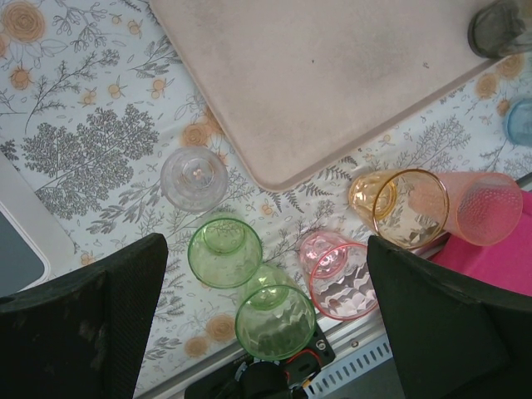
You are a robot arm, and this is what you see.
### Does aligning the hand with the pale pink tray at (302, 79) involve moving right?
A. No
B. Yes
B.

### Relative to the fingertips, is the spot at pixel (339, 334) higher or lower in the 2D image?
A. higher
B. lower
B.

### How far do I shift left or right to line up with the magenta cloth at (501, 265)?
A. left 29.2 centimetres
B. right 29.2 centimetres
B.

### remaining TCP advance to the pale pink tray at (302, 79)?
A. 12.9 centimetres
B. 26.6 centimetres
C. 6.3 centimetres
B.

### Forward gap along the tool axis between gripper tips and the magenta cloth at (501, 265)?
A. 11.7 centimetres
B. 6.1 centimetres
A.

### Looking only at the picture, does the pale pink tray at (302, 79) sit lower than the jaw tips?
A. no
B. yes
A.

